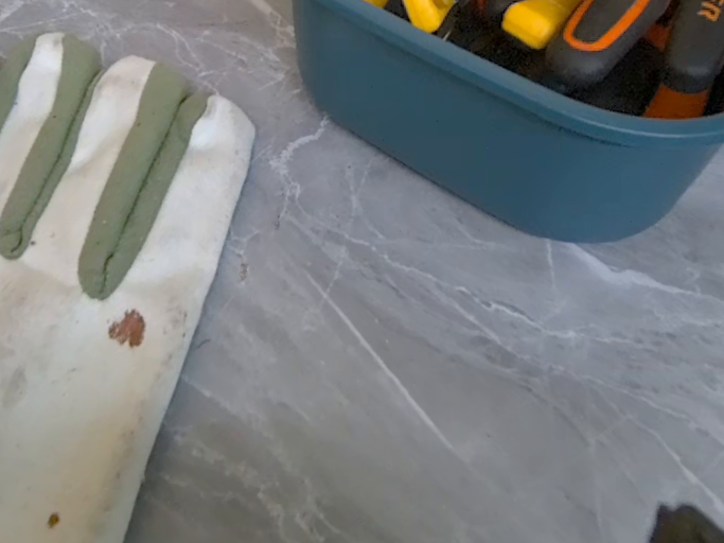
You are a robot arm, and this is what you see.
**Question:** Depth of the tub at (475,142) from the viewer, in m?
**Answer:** 0.212 meters.

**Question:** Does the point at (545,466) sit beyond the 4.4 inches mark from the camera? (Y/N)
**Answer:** Y.

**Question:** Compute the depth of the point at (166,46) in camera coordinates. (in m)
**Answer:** 0.277 meters.

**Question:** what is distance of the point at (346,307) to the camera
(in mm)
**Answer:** 223 millimeters.

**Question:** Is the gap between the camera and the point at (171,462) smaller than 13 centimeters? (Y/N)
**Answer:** N.

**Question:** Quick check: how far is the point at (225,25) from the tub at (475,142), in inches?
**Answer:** 5.2 inches.

